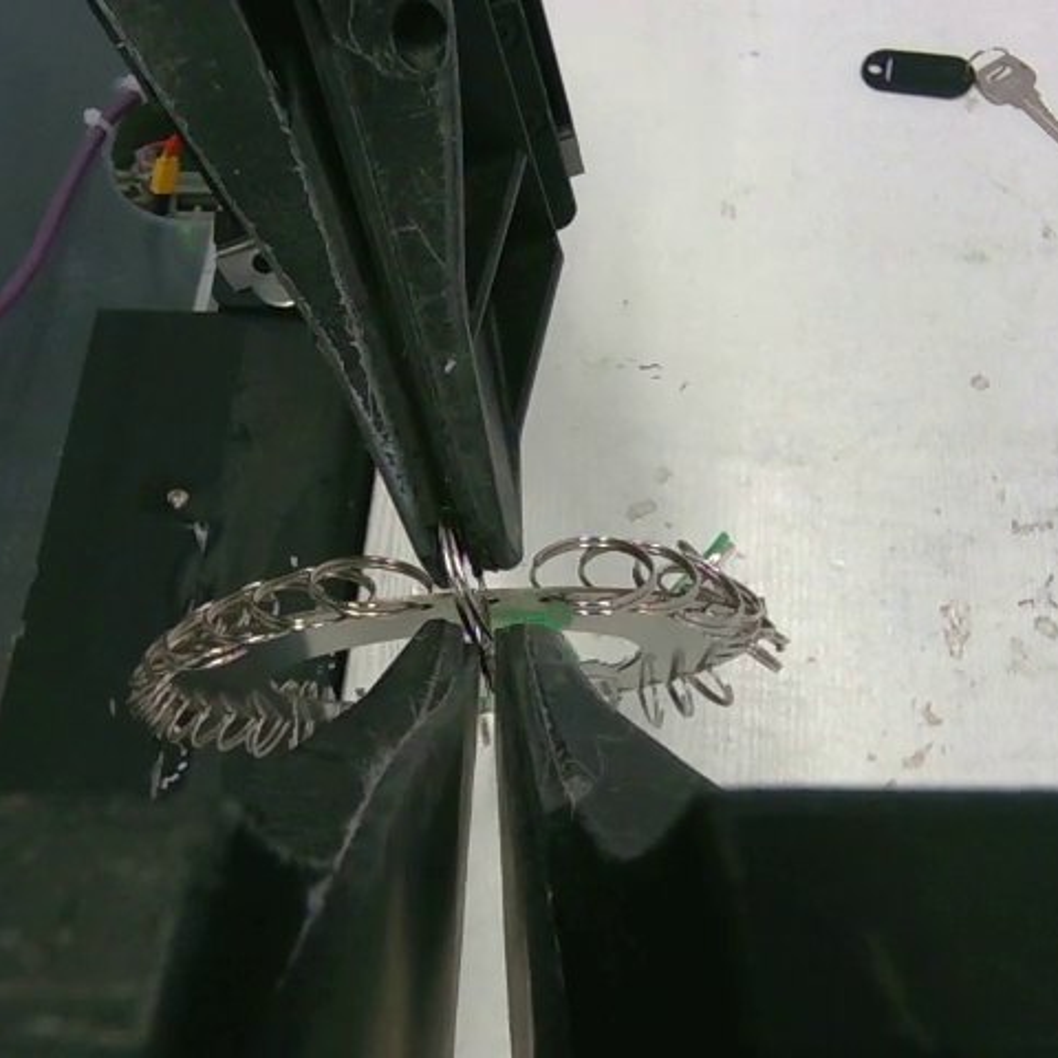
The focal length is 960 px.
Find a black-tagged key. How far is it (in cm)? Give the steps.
Position in the image: (895, 71)
Edge pixels: (862, 68), (974, 79)
Apparent size = √((974 − 862)² + (79 − 68)²) = 113 px
True size ≈ 4.8 cm
Depth = focal length × true size / apparent size = 960 × 4.8 / 113 = 40.8 cm
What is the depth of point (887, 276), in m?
0.397
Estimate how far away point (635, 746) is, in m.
0.094
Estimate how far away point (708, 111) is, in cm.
43.1
